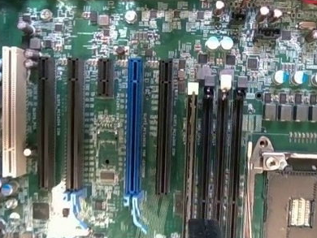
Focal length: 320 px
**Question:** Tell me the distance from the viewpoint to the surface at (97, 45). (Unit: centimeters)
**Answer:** 22.3 cm.

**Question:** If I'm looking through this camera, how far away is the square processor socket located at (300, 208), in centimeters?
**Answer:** 21.1 cm.

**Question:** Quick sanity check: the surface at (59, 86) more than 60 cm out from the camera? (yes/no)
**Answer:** No.

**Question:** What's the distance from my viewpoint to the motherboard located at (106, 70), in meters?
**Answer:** 0.215 m.

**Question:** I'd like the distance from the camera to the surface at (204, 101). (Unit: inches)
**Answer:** 8.3 in.

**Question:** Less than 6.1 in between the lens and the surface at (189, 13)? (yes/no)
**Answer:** No.

